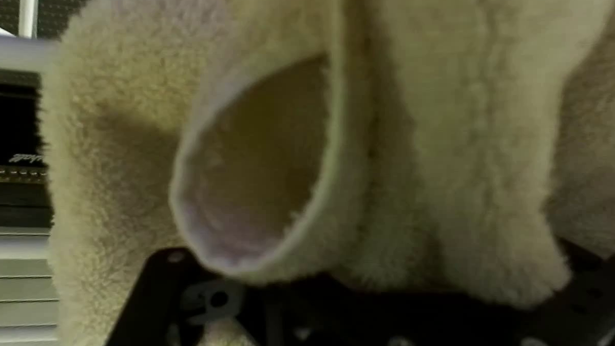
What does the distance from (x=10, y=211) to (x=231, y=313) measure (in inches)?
49.32

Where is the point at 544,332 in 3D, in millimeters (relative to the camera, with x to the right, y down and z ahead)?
(45, 30, 72)

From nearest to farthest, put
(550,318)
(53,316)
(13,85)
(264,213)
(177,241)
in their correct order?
1. (550,318)
2. (264,213)
3. (177,241)
4. (53,316)
5. (13,85)

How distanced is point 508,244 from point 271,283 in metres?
0.056

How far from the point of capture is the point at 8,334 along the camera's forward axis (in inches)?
40.14

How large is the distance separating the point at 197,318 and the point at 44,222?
125.3cm

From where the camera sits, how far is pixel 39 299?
1.086m

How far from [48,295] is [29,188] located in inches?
12.86

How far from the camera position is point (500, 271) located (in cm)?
8.7

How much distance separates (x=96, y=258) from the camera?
11.6 centimetres

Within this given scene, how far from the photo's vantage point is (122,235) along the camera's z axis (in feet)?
0.380

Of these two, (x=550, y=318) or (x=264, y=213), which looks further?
(x=264, y=213)

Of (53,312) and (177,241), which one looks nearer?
(177,241)

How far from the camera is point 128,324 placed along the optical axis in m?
0.083

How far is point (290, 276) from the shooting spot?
91mm

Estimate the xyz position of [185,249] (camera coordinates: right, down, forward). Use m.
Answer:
(-0.035, 0.022, 0.110)

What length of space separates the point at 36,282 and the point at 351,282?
4.378 ft

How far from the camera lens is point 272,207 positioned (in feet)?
0.330

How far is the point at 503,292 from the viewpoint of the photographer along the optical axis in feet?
0.290

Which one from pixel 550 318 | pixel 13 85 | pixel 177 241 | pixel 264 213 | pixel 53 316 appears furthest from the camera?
pixel 13 85

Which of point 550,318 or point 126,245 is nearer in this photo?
point 550,318

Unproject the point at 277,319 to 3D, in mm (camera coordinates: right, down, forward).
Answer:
(-8, 37, 97)

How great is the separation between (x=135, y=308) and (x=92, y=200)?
4.1cm
